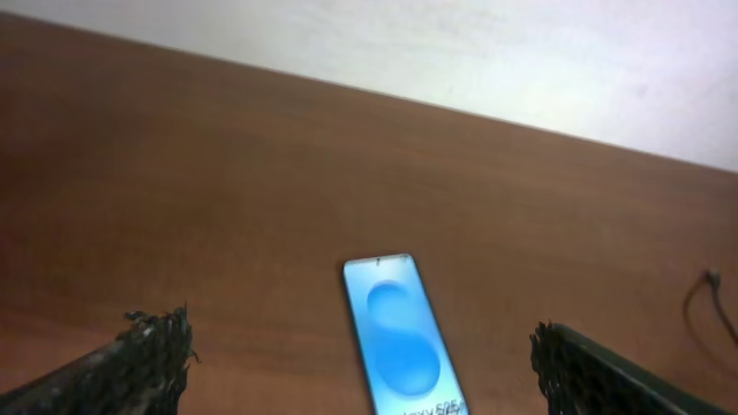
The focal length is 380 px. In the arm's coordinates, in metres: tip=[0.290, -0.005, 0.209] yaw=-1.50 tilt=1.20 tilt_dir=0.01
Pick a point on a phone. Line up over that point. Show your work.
Phone: at (411, 376)
Where the gripper would land: below the image
Error right in the image: about 0.074 m
Error up in the image: about 0.065 m
Image right, in the arm's axes = (cos(yaw), sin(yaw)) = (cos(-1.50), sin(-1.50)) = (0.071, -0.997)
Image up, in the arm's axes = (-sin(yaw), cos(yaw)) = (0.997, 0.071)
Move = error right * image right + error up * image up = 0.074 * (0.071, -0.997) + 0.065 * (0.997, 0.071) = (0.070, -0.069) m
New position = tip + move = (0.290, -0.005) + (0.070, -0.069) = (0.360, -0.074) m
Length of the move = sqrt(0.070^2 + (-0.069)^2) = 0.098 m
Lined up before moving (within 0.02 m)? 0.098 >= 0.02, so no
